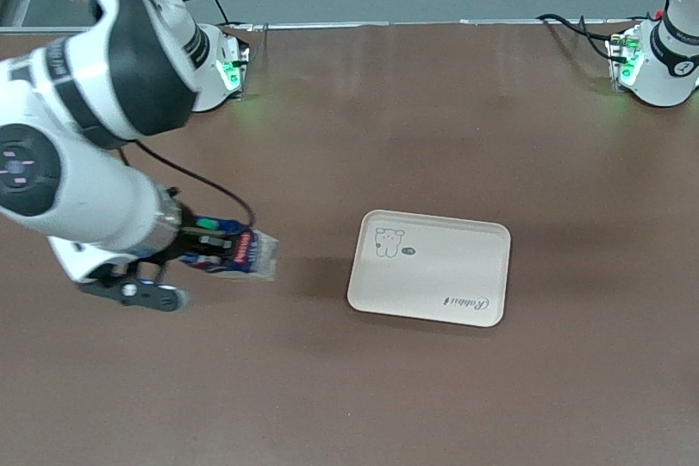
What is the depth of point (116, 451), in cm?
102.9
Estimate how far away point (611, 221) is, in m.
1.167
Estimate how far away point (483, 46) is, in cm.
132.0
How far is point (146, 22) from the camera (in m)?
0.485
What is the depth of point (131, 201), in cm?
51.9
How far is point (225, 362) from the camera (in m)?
1.084
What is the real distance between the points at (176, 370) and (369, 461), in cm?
41.1
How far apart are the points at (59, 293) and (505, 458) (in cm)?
93.4
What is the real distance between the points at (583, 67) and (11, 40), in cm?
136.1
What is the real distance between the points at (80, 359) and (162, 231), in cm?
67.5
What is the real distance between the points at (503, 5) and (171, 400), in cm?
209.6
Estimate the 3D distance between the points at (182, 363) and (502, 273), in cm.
64.2
